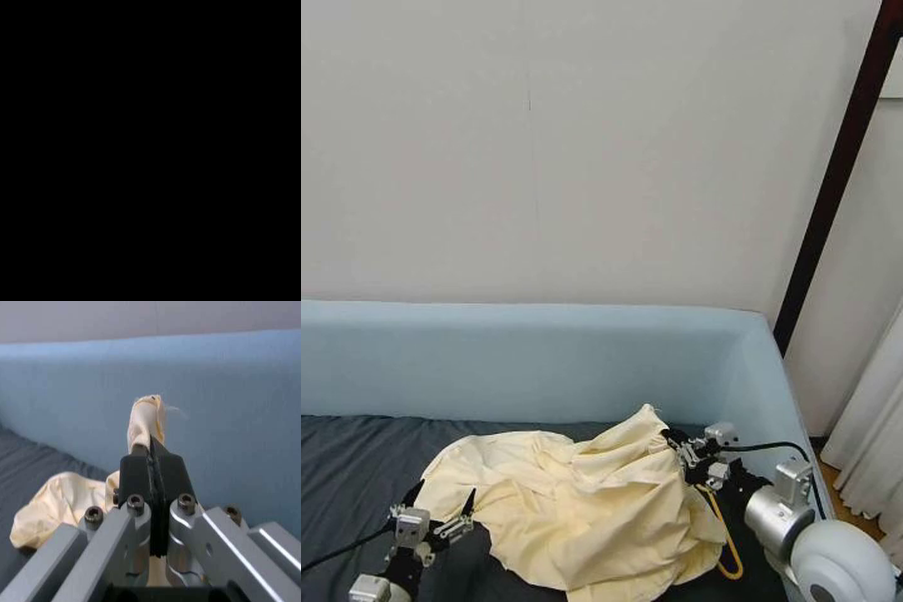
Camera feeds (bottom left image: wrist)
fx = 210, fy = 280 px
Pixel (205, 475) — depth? About 65.6 cm.
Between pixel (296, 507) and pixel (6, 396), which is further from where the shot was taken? pixel (6, 396)
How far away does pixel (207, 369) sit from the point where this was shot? It's roughly 54.9 cm from the lens.
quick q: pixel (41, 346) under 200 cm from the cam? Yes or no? yes
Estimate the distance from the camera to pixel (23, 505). Approximately 71.2 cm.
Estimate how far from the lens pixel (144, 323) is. 73.2 cm from the camera.
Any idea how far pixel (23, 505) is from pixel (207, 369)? Roughly 69.9 cm in a straight line.
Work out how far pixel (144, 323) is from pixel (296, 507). 61.3 cm
